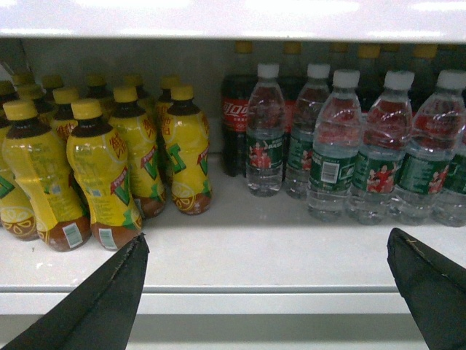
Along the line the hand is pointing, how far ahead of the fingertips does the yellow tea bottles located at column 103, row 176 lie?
22.3 cm from the fingertips.

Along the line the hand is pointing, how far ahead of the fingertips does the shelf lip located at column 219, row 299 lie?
15.8 cm from the fingertips.

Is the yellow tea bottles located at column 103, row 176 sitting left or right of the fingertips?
The answer is left.

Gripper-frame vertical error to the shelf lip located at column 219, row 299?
It's 23.5 cm down in the gripper's frame.

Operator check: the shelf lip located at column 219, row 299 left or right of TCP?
Should be left.

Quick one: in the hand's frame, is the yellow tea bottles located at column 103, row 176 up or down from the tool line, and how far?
Move the gripper 9.7 cm down.

